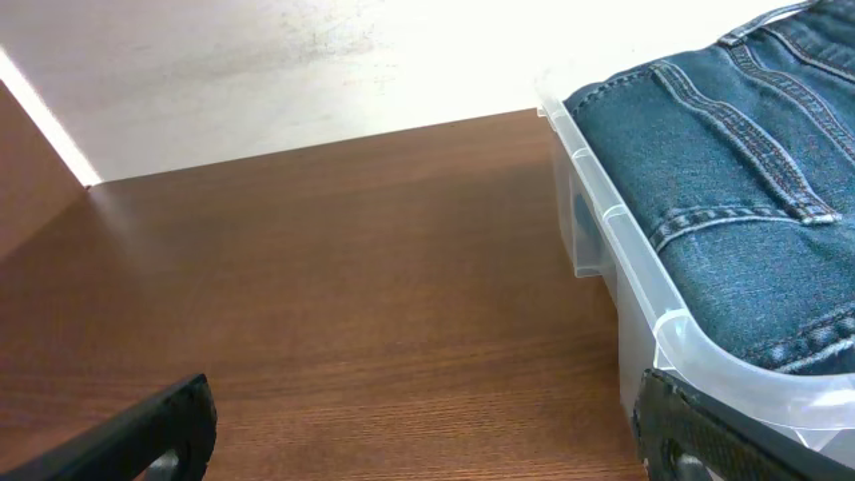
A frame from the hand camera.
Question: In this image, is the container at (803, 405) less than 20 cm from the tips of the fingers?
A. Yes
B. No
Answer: A

